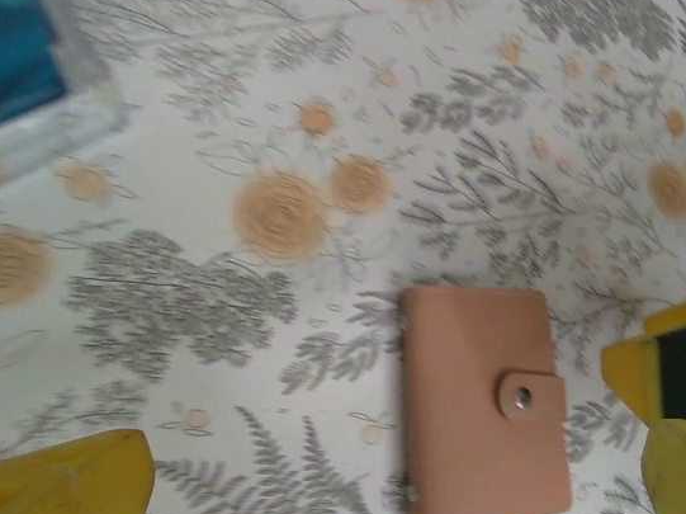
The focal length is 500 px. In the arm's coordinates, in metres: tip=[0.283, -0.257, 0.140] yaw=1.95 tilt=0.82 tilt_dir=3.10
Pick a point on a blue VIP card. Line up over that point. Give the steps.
Blue VIP card: pixel (20, 80)
Where the gripper would land: (277, 430)
Gap right in the image ≈ -0.103 m
Gap up in the image ≈ 0.123 m
Image right, in the arm's axes = (cos(yaw), sin(yaw)) = (cos(1.95), sin(1.95)) = (-0.370, 0.929)
Image up, in the arm's axes = (-sin(yaw), cos(yaw)) = (-0.929, -0.370)
Move = gap right × image right + gap up × image up = -0.103 × (-0.370, 0.929) + 0.123 × (-0.929, -0.370) = (-0.076, -0.141) m
Target = tip + move = (0.283, -0.257) + (-0.076, -0.141) = (0.207, -0.398) m
Length of the move = √((-0.076)² + (-0.141)²) = 0.160 m
Already lined up (within 0.02 m)? 0.160 ≥ 0.02, so no
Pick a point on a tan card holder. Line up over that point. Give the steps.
Tan card holder: pixel (486, 397)
Where the gripper would land: (277, 430)
Gap right in the image ≈ 0.089 m
Gap up in the image ≈ 0.012 m
Image right, in the arm's axes = (cos(yaw), sin(yaw)) = (cos(1.95), sin(1.95)) = (-0.370, 0.929)
Image up, in the arm's axes = (-sin(yaw), cos(yaw)) = (-0.929, -0.370)
Move = gap right × image right + gap up × image up = 0.089 × (-0.370, 0.929) + 0.012 × (-0.929, -0.370) = (-0.044, 0.078) m
Target = tip + move = (0.283, -0.257) + (-0.044, 0.078) = (0.239, -0.179) m
Length of the move = √((-0.044)² + 0.078²) = 0.090 m
Already lined up (within 0.02 m)? 0.090 ≥ 0.02, so no
